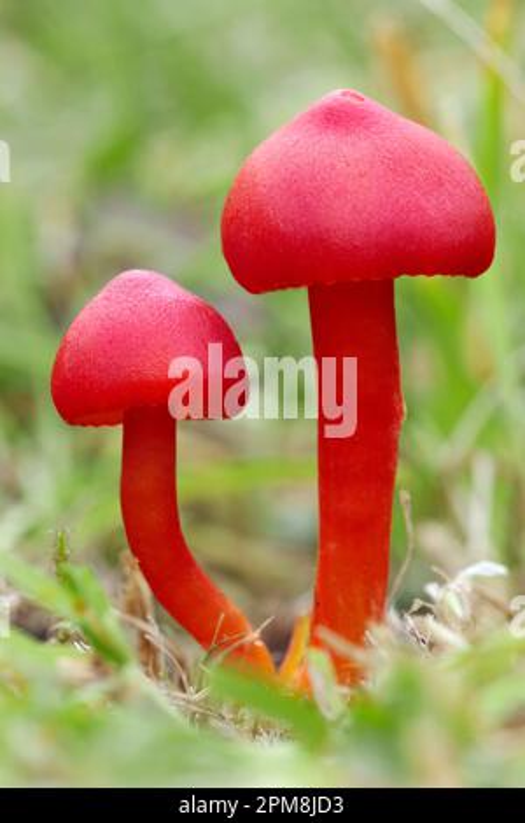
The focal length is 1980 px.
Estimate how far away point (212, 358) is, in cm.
22.0
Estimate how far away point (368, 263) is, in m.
0.208
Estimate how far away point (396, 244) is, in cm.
20.8
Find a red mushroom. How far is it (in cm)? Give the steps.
Pixel: (349, 268)
Opposite edges: (354, 95), (354, 678)
Size in pixels = 678 - 95 = 583 px
Actual size ≈ 6.3 cm
Distance = focal length × actual size / size in pixels = 1980 × 6.3 / 583 = 21.4 cm
